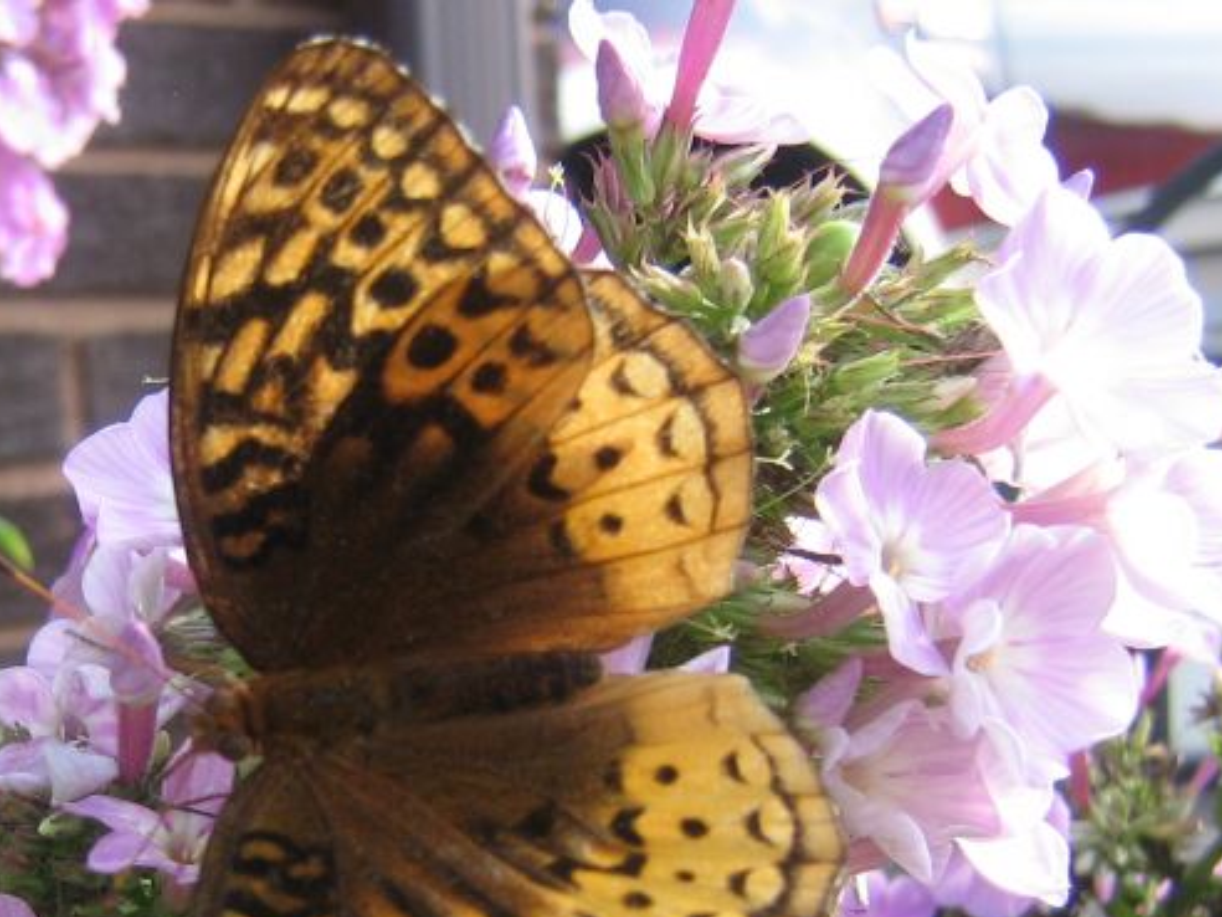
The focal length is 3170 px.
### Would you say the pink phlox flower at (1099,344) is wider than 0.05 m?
No

